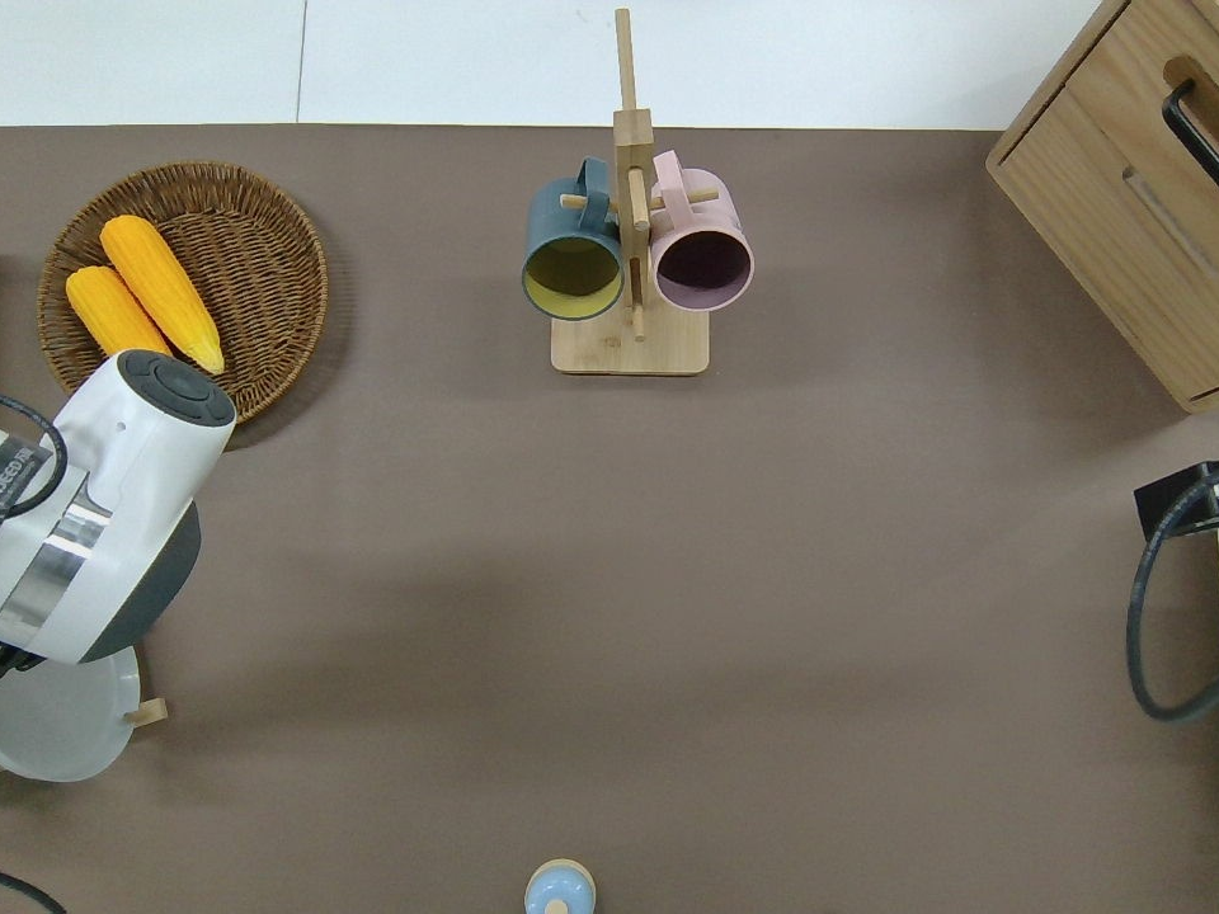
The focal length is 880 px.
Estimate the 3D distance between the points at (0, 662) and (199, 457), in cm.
28.3
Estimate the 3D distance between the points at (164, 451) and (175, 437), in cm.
1.0
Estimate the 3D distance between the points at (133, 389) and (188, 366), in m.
0.050
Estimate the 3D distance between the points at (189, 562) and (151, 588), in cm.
3.4
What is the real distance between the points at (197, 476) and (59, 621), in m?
0.106
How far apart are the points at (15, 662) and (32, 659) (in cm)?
2.3
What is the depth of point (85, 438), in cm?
49.3
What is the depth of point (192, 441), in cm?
49.9
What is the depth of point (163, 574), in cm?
47.2
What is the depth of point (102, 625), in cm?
45.0
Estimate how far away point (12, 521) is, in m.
0.428
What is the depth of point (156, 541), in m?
0.473
